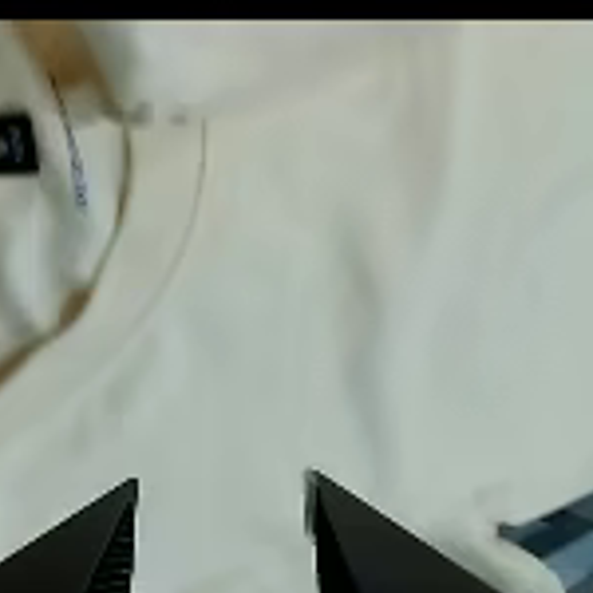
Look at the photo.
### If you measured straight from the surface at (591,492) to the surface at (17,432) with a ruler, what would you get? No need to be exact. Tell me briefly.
roughly 14 inches

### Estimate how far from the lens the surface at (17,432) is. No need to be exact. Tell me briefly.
About 12 inches from the camera.

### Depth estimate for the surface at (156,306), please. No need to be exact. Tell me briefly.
Maybe 12 inches.

